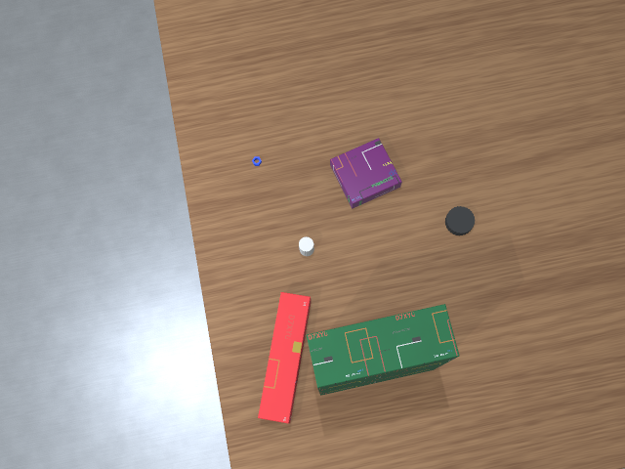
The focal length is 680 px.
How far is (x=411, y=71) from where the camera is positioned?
1112mm

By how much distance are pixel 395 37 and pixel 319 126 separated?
204 millimetres

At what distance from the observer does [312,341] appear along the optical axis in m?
0.786

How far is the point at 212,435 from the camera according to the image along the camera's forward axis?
5.224 feet

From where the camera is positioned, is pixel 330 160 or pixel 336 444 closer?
pixel 336 444

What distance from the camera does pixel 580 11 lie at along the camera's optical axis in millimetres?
1134

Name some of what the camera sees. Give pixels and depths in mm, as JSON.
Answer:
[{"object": "cap", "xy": [460, 221], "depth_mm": 1026}, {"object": "box", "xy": [382, 349], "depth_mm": 781}]

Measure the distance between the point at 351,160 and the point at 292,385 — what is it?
13.83 inches

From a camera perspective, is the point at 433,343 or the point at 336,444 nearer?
the point at 433,343

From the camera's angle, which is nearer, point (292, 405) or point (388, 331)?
point (388, 331)

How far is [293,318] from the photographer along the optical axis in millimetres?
968

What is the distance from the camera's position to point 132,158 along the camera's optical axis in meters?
1.789

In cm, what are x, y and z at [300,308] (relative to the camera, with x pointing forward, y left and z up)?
(97.2, 1.8, -10.6)

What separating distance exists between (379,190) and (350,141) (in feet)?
0.345

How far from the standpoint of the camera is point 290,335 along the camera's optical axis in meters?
0.962

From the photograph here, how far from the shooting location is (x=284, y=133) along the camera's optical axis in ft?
3.572

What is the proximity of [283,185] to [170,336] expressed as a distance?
2.438ft

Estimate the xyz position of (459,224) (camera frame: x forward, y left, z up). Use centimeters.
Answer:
(102.4, -22.3, 1.6)
